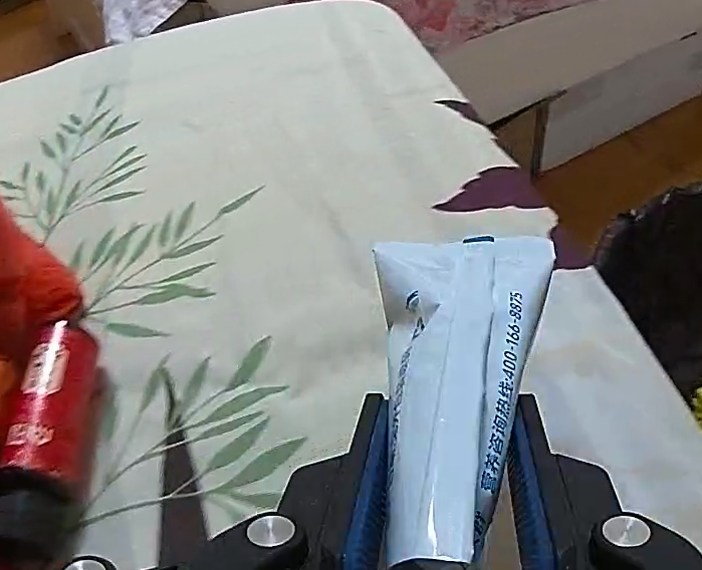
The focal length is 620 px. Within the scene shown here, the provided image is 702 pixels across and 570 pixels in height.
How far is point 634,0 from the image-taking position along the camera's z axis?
959 mm

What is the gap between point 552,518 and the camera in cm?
7.7

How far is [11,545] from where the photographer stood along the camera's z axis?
14.0cm

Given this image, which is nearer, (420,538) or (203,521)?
(420,538)

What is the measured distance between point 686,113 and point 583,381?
4.861 feet

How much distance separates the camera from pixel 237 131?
28.3 centimetres

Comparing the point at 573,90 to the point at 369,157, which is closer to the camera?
the point at 369,157

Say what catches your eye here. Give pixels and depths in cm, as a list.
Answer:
- white tube (460, 398): 9.9 cm
- table (248, 137): 27.8 cm
- red can (47, 406): 16.2 cm

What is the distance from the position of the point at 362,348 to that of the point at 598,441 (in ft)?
0.26

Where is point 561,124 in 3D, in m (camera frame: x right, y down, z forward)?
(0.413, -0.320, 1.153)

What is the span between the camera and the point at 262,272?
0.724 feet

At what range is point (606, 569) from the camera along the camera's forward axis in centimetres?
6.9

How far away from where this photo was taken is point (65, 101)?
1.069 ft

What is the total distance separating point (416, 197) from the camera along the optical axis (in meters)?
0.24

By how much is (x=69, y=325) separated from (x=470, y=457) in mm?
143

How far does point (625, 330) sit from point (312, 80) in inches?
8.01

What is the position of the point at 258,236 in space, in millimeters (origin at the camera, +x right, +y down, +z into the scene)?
(-35, -18, 234)

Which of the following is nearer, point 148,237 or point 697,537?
point 697,537
